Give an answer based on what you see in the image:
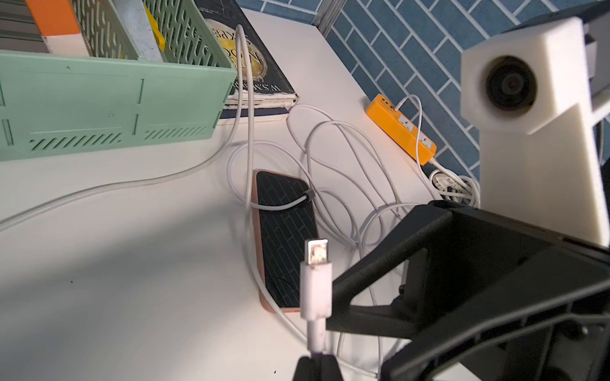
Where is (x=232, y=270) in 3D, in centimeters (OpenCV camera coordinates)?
(-6.3, 6.7, 26.3)

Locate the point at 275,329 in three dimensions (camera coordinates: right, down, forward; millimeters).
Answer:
(-25, 112, 255)

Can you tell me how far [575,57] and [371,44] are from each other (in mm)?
631

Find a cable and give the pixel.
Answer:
(317, 332)

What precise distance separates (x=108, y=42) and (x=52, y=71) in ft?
0.283

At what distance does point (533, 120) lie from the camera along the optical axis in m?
0.097

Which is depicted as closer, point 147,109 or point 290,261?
point 147,109

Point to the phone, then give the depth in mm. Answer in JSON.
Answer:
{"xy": [279, 239], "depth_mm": 291}

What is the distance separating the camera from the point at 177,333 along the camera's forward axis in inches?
8.58

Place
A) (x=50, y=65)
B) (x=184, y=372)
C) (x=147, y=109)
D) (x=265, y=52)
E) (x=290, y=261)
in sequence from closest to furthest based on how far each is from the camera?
(x=50, y=65) → (x=184, y=372) → (x=147, y=109) → (x=290, y=261) → (x=265, y=52)

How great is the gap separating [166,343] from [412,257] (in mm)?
180

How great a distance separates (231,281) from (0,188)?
0.171 metres

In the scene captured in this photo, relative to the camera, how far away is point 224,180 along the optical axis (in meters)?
0.308

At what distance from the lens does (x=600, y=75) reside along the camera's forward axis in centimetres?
9.8

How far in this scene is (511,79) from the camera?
99 millimetres

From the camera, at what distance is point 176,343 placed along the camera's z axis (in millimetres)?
215

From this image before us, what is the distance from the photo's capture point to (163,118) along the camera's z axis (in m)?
0.269

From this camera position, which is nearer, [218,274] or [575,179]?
[575,179]

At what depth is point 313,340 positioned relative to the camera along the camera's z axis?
0.294 ft
